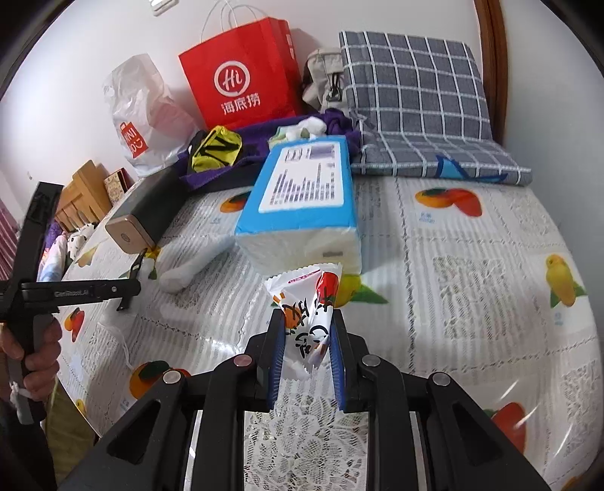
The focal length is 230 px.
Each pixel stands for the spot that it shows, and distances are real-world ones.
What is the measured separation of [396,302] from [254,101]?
0.471 metres

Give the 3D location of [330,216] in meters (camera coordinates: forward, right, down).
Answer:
(0.154, 0.016, -0.027)

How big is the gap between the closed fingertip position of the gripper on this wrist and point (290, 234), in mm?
60

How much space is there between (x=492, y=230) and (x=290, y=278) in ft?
0.702

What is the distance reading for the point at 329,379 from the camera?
0.446ft

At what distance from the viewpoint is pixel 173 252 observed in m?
0.258

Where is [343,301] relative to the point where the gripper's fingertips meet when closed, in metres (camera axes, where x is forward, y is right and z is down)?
(0.043, 0.027, -0.003)

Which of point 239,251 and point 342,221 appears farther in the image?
point 239,251

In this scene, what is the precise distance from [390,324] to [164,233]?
312 mm

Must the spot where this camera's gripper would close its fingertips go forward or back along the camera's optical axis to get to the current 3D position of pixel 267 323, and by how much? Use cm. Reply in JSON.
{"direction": "forward", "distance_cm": 4.1}

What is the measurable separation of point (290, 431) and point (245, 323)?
0.089 meters

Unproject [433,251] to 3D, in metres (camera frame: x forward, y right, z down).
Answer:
(0.186, 0.113, -0.005)

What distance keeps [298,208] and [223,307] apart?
105 mm

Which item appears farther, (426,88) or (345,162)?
(426,88)

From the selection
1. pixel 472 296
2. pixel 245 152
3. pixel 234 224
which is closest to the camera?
pixel 472 296

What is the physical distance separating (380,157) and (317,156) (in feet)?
0.318

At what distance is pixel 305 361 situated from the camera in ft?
0.364

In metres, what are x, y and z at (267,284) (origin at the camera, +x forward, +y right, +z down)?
(0.128, -0.022, 0.016)

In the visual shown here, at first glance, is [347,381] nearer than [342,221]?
Yes

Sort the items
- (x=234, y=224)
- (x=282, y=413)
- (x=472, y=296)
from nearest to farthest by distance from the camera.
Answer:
(x=282, y=413) < (x=472, y=296) < (x=234, y=224)

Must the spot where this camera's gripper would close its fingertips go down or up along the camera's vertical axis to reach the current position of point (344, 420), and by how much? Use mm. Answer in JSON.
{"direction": "down", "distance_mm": 64}

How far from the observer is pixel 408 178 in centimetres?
26.2

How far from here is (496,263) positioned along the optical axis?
16.1 centimetres

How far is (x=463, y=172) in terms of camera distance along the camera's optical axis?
0.235 meters

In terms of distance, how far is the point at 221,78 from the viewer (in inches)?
14.36

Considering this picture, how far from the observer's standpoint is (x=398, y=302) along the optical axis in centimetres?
16.2

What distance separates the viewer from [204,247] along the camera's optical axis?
0.741 feet
